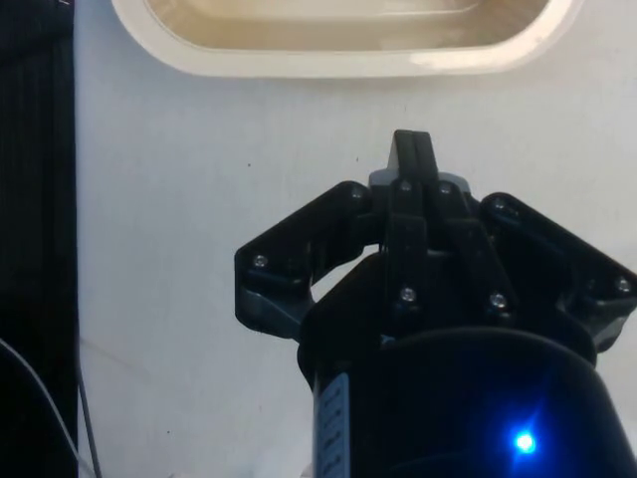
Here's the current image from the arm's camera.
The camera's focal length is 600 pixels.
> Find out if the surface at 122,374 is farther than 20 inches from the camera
yes
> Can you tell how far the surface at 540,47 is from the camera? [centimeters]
About 46.3 centimeters from the camera.
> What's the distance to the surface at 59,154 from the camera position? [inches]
Maybe 52.0 inches.
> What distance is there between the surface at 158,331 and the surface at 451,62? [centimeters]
Somewhere around 48.4 centimeters.
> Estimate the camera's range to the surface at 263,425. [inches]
The camera is 32.6 inches from the surface at 263,425.
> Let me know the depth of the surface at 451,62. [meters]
Approximately 0.459 meters.
